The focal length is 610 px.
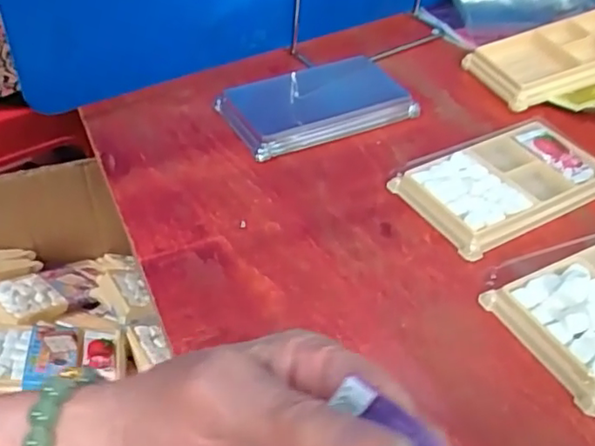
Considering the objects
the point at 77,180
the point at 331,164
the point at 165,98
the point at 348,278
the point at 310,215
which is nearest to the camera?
the point at 348,278

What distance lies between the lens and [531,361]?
0.312 m

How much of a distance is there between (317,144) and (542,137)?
161 millimetres

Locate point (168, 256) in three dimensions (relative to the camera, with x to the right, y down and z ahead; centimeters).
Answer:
(-7.5, 1.9, 35.3)

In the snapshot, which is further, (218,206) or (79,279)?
(79,279)

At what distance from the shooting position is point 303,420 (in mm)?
163

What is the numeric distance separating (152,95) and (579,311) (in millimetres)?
337

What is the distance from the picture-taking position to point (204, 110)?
0.469m

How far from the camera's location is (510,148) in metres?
0.439

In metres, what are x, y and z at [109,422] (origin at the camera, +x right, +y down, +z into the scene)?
(-0.061, 0.065, 0.198)

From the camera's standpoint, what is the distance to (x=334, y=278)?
0.347 m

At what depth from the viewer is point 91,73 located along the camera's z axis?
2.340 ft

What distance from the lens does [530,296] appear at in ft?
1.092

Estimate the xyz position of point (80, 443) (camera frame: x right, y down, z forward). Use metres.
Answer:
(-0.072, 0.074, 0.203)

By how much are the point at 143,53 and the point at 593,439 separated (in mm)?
559

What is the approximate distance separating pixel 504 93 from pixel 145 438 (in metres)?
0.419

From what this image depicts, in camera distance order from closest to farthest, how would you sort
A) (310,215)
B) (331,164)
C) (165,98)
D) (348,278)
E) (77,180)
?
(348,278)
(310,215)
(331,164)
(165,98)
(77,180)

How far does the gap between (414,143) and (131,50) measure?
0.350 meters

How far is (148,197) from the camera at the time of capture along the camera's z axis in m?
0.394

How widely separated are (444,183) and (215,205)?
15.0cm

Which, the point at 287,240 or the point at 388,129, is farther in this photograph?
the point at 388,129

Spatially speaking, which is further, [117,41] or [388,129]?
[117,41]

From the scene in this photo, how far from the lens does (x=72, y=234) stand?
642mm
